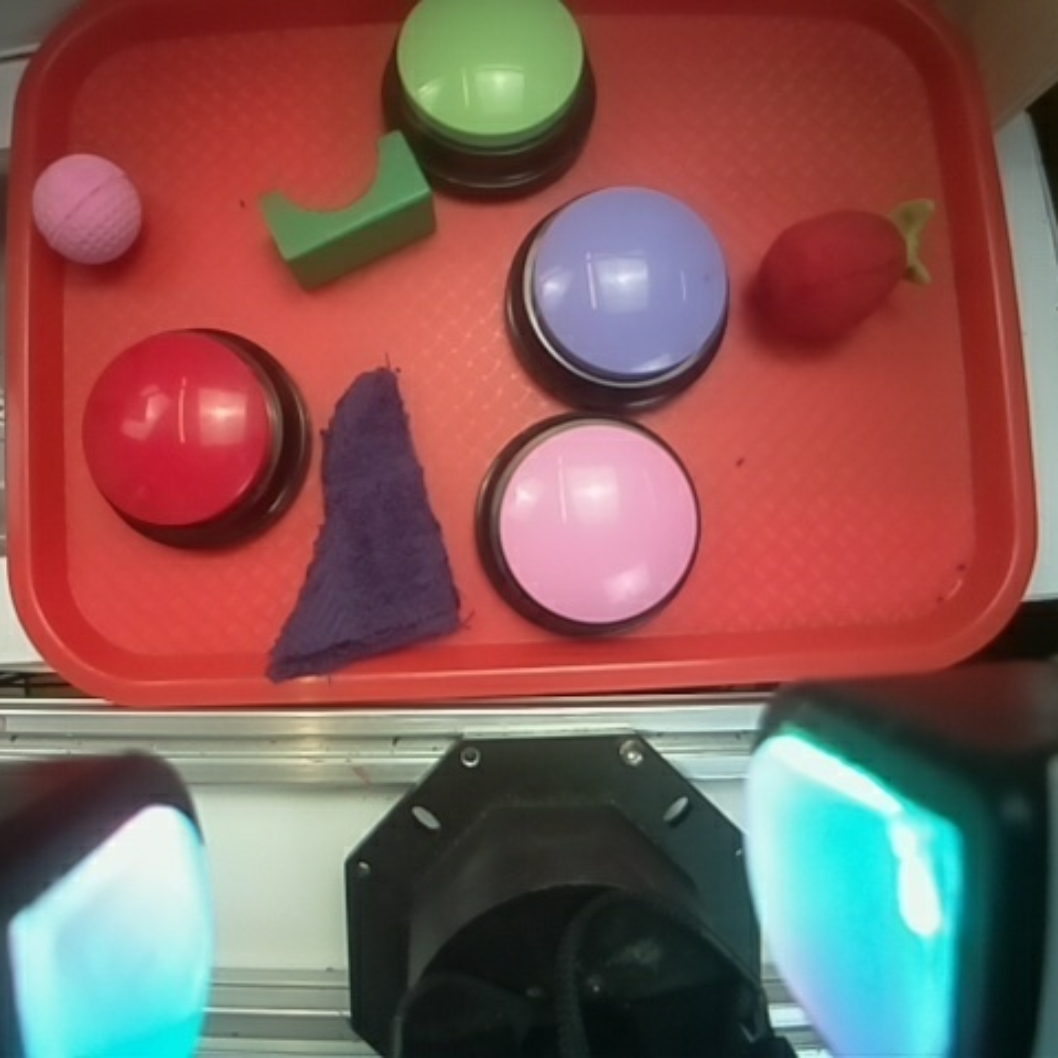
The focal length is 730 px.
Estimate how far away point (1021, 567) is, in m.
0.292
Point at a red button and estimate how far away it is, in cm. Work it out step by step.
Pixel: (179, 426)
Edge pixels: (82, 439), (303, 439)
Size in pixels = 303 - 82 = 221 px
Real size ≈ 8.3 cm
Depth = focal length * real size / size in pixels = 730 * 8.3 / 221 = 27.4 cm
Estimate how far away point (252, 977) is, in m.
0.302
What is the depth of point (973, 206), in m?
0.298
